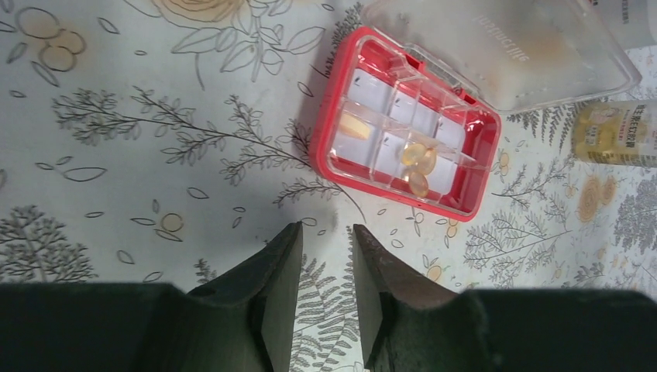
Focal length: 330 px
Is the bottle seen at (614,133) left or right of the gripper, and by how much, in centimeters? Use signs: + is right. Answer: 22.2
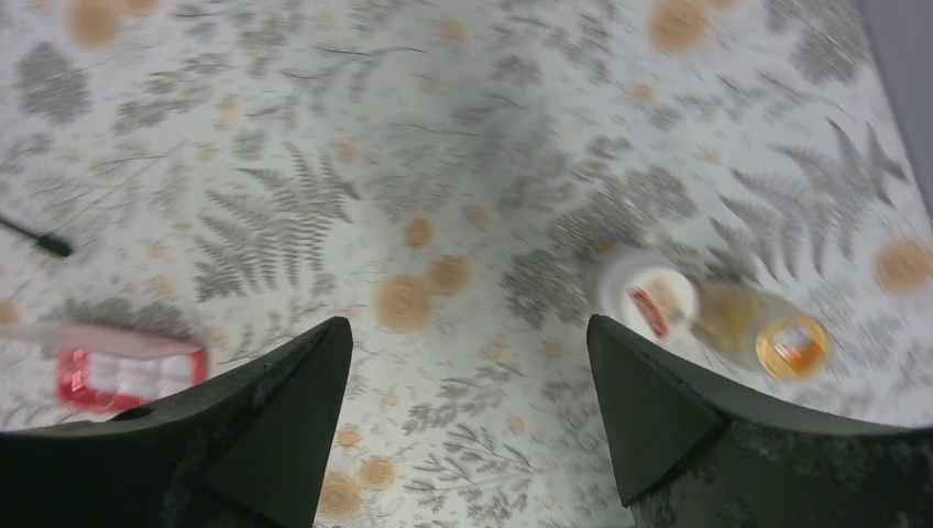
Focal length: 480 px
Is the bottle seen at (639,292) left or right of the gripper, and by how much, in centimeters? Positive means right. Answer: 8.9
